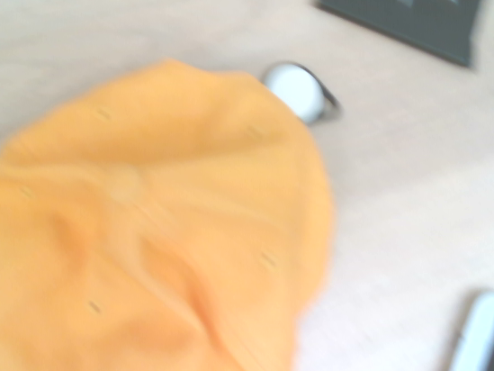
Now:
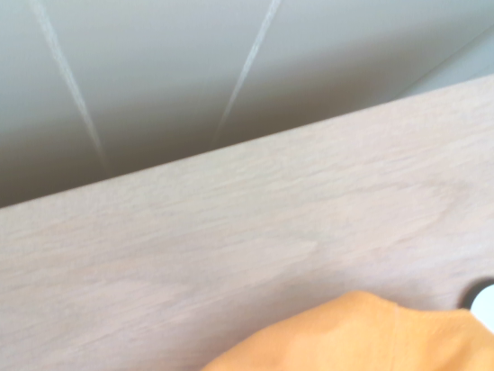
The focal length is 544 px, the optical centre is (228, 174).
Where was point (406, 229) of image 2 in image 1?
[218, 26]
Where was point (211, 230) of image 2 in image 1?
[69, 28]
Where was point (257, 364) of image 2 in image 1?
[86, 101]
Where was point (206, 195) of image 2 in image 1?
[63, 2]
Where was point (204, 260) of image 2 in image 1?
[64, 49]
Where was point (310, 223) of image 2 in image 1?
[144, 22]
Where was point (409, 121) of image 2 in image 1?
out of view
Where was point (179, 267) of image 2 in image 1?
[46, 54]
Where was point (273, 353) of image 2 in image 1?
[98, 94]
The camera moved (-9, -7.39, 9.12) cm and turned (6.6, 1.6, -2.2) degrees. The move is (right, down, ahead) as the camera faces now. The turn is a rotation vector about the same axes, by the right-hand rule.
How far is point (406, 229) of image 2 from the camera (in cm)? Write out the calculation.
Same point in image 1: (218, 26)
Lens distortion: small
Corrected for the turn = (218, 26) rotated by (-6.6, -1.6, 2.2) degrees = (208, 91)
Shift in x = 208 - 406 = -198 px
Pixels from centre = 208 - 228 = -20 px
Depth = (focal length * move right - pixels from centre * move ahead) / shift = (544 * (-9) - (-20) * 9.12) / (-198) = (-4896 - (-182.4)) / (-198) = -4713.6 / (-198) = 23.8 cm
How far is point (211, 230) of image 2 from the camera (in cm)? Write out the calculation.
Same point in image 1: (69, 28)
Lens distortion: small
Corrected for the turn = (69, 28) rotated by (-6.6, -1.6, 2.2) degrees = (61, 86)
Shift in x = 61 - 211 = -150 px
Pixels from centre = 61 - 228 = -167 px
Depth = (focal length * move right - pixels from centre * move ahead) / shift = (544 * (-9) - (-167) * 9.12) / (-150) = (-4896 - (-1523.04)) / (-150) = -3372.96 / (-150) = 22.5 cm
